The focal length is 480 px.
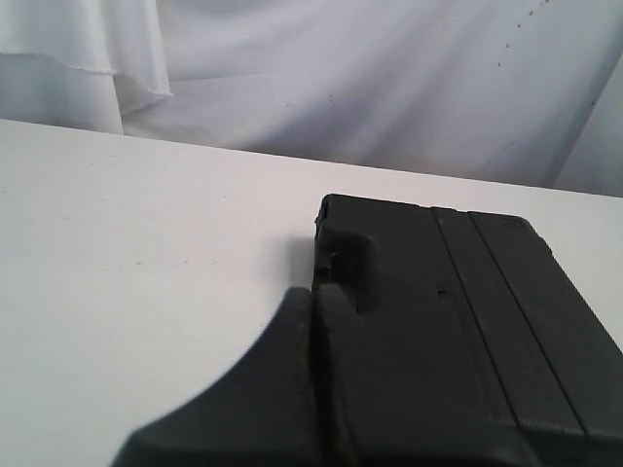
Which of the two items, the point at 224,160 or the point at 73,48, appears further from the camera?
the point at 73,48

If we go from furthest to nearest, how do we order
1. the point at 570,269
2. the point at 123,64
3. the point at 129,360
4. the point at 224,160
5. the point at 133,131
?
1. the point at 133,131
2. the point at 123,64
3. the point at 224,160
4. the point at 570,269
5. the point at 129,360

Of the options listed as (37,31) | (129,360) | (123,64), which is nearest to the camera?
(129,360)

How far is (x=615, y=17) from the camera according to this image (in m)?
0.77

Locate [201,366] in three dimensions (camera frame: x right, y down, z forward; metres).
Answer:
(-0.080, 0.113, 0.354)

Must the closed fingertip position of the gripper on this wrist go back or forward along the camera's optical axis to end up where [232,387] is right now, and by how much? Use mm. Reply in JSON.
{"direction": "back", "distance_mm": 49}

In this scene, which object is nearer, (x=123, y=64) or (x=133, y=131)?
(x=123, y=64)

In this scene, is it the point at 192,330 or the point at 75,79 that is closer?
the point at 192,330

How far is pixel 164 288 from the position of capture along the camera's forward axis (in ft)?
1.39

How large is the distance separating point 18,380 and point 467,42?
0.78 metres

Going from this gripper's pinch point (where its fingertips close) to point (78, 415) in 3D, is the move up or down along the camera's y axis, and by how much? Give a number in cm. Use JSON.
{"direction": "down", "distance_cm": 9.9}

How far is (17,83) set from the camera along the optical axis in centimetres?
79.2

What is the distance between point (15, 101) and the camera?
80.5cm

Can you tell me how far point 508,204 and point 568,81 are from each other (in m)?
0.33

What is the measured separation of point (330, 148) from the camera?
89.0cm

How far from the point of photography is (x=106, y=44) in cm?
78.1

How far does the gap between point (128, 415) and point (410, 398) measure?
0.977 feet

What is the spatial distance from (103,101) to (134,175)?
0.27 metres

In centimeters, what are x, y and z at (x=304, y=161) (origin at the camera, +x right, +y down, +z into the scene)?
(-0.8, -7.5, 70.7)

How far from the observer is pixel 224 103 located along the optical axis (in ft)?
2.84

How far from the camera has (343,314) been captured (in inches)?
3.89

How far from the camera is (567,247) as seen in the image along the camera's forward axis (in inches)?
22.26

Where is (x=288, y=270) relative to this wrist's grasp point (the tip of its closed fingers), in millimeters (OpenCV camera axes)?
(-22, 26, 347)

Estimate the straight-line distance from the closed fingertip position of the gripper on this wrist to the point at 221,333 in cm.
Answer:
28.3

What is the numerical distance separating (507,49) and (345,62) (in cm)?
27.5

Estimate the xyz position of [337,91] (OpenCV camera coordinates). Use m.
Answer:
(0.048, -0.211, 0.841)

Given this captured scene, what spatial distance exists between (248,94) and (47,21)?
325 mm
